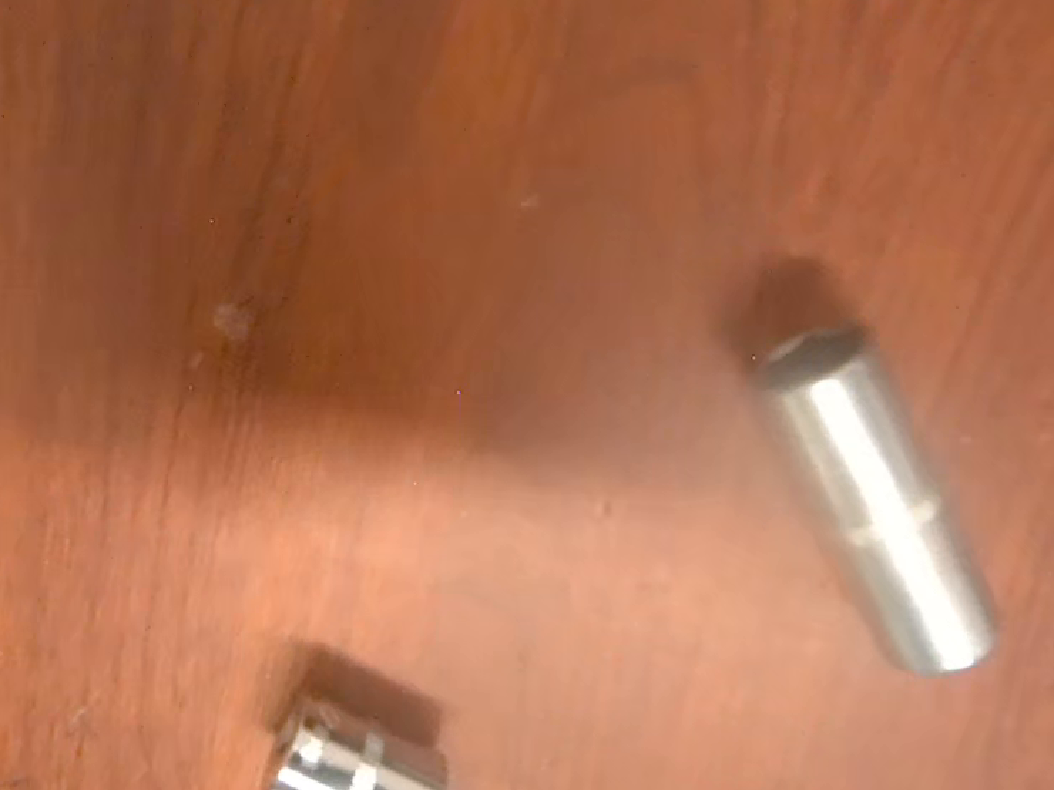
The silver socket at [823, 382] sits 5.0 inches from the camera.
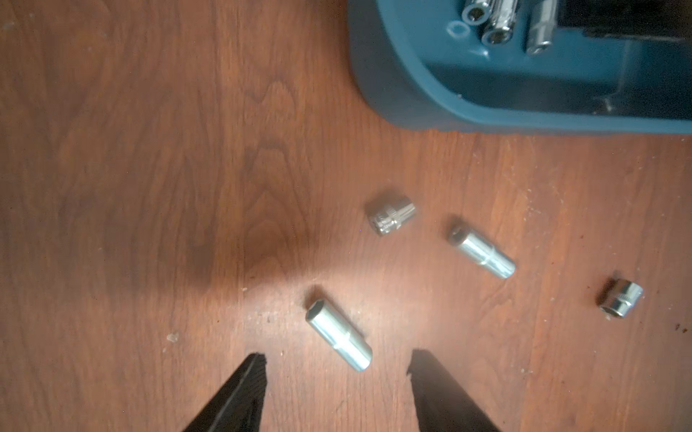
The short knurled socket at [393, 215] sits 5.7 inches from the camera.
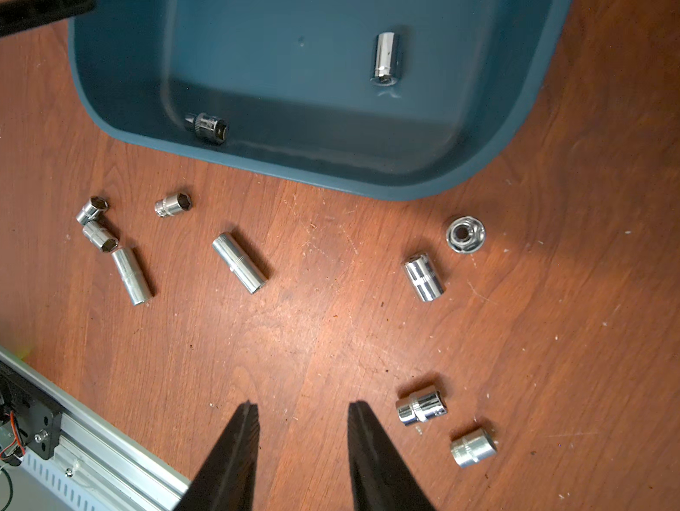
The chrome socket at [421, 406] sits 7.3 inches from the camera.
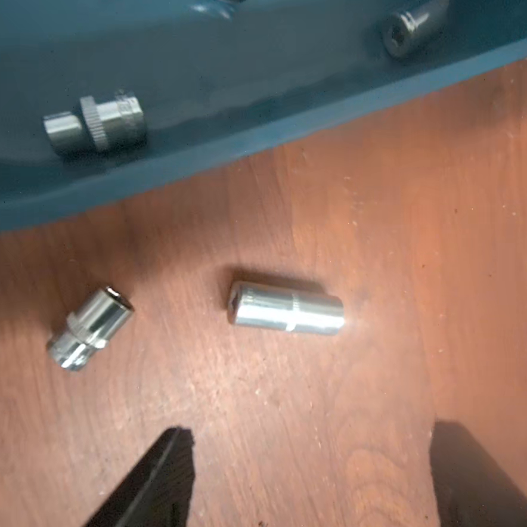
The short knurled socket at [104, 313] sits 5.4 inches from the camera.
